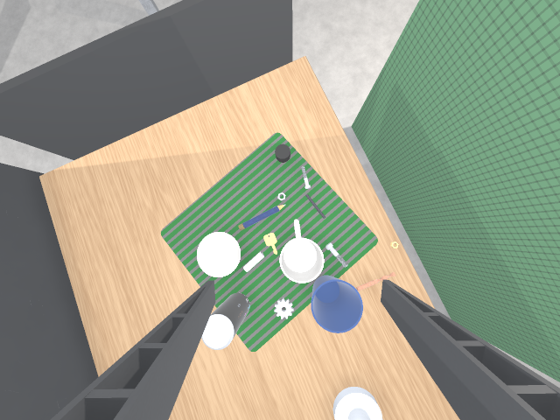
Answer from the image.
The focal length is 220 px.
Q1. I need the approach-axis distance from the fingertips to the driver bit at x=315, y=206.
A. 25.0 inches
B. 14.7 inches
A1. B

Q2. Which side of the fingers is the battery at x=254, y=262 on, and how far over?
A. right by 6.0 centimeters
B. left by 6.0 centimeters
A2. B

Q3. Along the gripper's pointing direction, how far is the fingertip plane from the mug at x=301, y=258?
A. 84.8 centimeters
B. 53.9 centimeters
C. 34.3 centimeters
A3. C

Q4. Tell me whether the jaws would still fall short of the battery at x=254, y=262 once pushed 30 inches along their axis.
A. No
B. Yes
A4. A

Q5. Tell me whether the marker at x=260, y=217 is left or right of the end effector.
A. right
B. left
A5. B

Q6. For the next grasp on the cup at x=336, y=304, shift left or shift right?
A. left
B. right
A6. B

